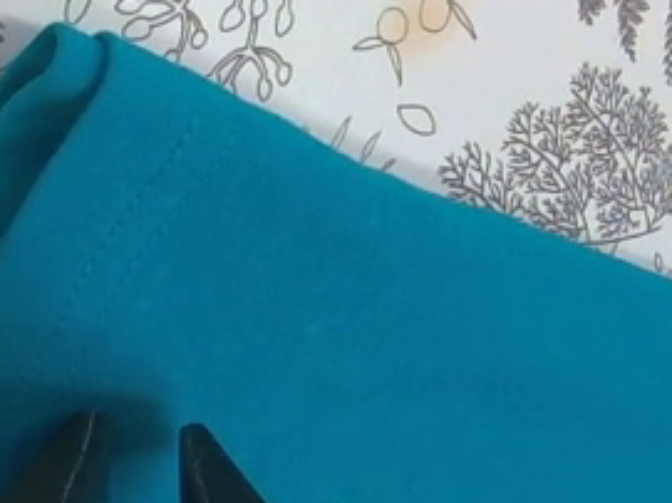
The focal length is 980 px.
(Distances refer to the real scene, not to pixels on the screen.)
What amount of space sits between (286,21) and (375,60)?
0.02 metres

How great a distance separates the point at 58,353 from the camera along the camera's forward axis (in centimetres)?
13.5

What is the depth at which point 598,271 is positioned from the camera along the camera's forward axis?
20.0 cm

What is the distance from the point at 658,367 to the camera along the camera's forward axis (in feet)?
0.72

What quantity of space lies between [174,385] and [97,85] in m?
0.05

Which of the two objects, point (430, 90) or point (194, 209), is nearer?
point (194, 209)

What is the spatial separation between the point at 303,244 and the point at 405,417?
42 mm

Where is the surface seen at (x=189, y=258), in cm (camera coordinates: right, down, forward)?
(-2.2, 0.1, 14.3)

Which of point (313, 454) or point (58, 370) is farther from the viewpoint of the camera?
point (313, 454)

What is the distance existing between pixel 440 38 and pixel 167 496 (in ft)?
0.29

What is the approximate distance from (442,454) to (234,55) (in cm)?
8.5

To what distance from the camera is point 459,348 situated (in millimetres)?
182

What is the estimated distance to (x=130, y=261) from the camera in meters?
0.14

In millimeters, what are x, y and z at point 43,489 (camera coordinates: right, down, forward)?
(-32, 26, 103)

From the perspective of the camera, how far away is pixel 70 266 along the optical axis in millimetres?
133

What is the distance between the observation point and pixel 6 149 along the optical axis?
12.5 cm

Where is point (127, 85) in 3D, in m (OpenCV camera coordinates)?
(-0.028, -0.023, 0.132)

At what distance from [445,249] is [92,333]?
6.5 centimetres

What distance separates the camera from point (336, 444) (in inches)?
6.71

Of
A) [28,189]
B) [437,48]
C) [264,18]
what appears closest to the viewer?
[28,189]

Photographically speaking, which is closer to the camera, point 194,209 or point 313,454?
point 194,209

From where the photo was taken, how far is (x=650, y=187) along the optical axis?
0.22 meters

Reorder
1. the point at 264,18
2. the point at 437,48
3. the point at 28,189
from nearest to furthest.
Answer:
the point at 28,189 → the point at 264,18 → the point at 437,48
